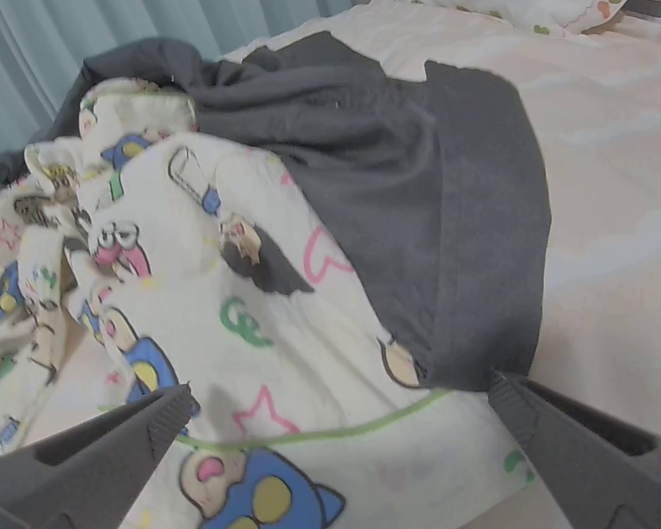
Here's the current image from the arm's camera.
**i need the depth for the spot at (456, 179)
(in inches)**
about 3.6 inches

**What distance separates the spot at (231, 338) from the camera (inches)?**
about 4.1 inches

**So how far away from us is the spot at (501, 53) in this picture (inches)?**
about 9.4 inches

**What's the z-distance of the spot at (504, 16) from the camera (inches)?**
about 12.2 inches

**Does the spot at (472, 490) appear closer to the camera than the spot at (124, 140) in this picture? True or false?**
true

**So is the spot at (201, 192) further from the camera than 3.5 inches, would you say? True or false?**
true

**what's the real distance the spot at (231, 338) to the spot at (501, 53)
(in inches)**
about 12.7 inches

